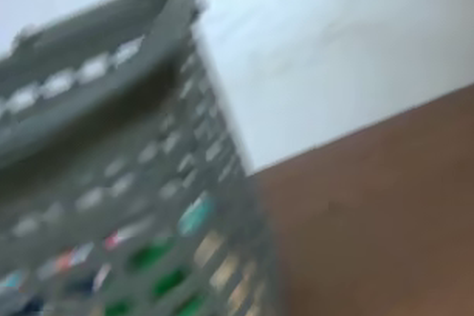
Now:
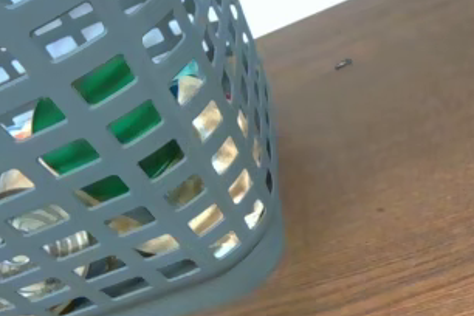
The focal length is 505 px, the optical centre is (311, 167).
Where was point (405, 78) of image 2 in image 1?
[385, 222]
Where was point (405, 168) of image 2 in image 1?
[389, 309]
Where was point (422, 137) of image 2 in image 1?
[402, 280]
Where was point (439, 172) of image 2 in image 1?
[418, 315]
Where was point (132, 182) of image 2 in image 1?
out of view
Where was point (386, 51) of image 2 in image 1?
[368, 195]
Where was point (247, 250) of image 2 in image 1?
out of view
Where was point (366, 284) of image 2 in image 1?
out of view
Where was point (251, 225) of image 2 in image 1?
out of view
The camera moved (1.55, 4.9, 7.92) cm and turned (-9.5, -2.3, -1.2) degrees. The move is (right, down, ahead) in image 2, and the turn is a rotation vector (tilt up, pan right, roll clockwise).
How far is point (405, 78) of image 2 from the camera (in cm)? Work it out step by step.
Match in image 1: (385, 222)
Lens distortion: small
Corrected for the turn = (385, 222) rotated by (9.5, 2.3, 1.2) degrees = (405, 140)
Shift in y = 140 - 78 = 62 px
Pixels from centre = 140 - 167 = -27 px
Depth = (focal length * move down - pixels from centre * move ahead) / shift = (505 * 4.9 - (-27) * 7.92) / 62 = (2474.5 - (-213.84)) / 62 = 2688.34 / 62 = 43.4 cm
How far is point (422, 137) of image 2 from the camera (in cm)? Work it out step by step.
Match in image 1: (402, 280)
Lens distortion: small
Corrected for the turn = (402, 280) rotated by (9.5, 2.3, 1.2) degrees = (419, 197)
Shift in y = 197 - 137 = 60 px
Pixels from centre = 197 - 167 = 30 px
Depth = (focal length * move down - pixels from centre * move ahead) / shift = (505 * 4.9 - 30 * 7.92) / 60 = (2474.5 - 237.6) / 60 = 2236.9 / 60 = 37.3 cm
